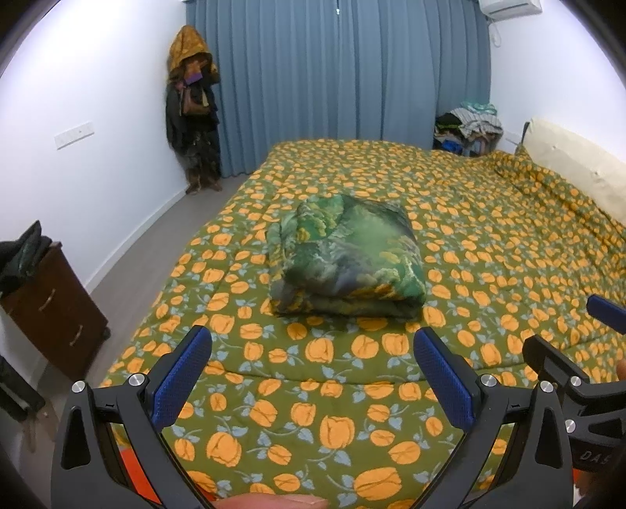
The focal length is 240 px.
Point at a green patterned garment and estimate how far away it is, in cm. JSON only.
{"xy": [346, 257], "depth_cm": 32.7}
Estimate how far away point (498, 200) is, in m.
0.82
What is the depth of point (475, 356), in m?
0.29
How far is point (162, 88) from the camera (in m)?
1.51
